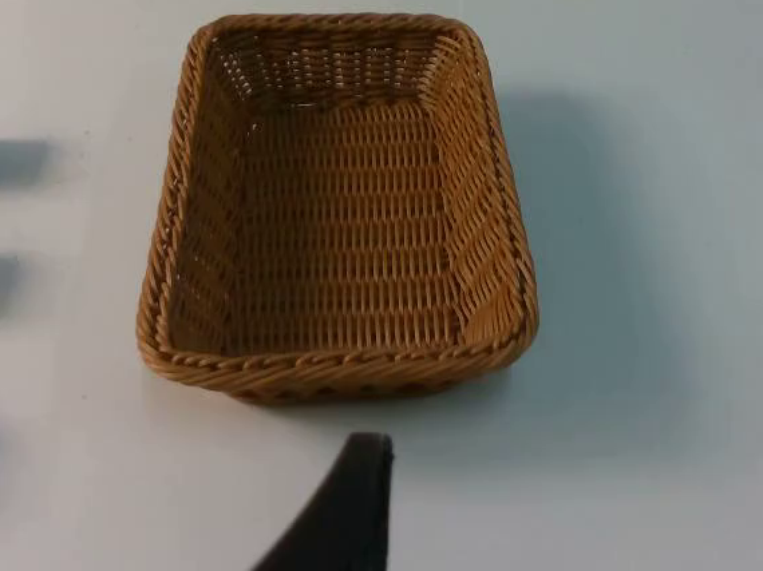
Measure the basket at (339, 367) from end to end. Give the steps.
True size ≈ 20.2 cm
Edges: (158, 211), (519, 206)
Apparent size = sqrt((519 - 158)^2 + (211 - 206)^2) = 361 px
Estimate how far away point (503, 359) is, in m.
0.410
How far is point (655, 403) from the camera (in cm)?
45.3
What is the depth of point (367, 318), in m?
0.483
